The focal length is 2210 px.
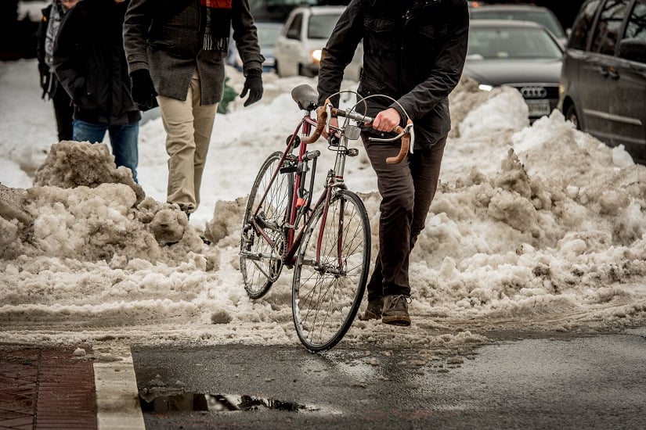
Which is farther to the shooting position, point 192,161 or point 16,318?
point 192,161

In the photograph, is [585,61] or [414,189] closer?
[414,189]

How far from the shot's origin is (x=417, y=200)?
492 inches

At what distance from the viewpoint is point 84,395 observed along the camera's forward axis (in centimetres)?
940

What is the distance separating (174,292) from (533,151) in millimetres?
8177

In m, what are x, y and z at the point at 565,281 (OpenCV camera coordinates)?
(1.54, 0.43, 14.06)

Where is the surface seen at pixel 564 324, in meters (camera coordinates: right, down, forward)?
(1.37, 0.62, 12.54)

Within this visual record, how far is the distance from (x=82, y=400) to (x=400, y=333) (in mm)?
2976

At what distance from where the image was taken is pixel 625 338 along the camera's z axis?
39.3 feet

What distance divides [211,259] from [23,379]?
14.5 ft

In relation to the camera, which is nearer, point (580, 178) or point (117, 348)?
point (117, 348)

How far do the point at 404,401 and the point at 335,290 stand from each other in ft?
5.79

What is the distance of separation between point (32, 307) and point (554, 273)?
3658 millimetres

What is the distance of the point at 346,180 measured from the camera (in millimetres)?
21094

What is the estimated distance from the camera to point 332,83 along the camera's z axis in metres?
12.3

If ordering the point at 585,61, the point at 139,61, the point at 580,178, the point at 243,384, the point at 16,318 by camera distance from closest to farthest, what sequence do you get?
1. the point at 243,384
2. the point at 16,318
3. the point at 139,61
4. the point at 580,178
5. the point at 585,61

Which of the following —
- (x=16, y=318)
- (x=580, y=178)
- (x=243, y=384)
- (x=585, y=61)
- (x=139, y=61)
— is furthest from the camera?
(x=585, y=61)

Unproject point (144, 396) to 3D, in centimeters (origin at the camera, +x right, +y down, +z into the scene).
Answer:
(-77, 78, 952)

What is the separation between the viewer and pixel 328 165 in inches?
867

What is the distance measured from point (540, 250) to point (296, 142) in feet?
9.85

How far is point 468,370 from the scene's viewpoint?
1062 cm

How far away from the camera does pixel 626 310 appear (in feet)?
42.5

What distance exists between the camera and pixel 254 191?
13797 millimetres
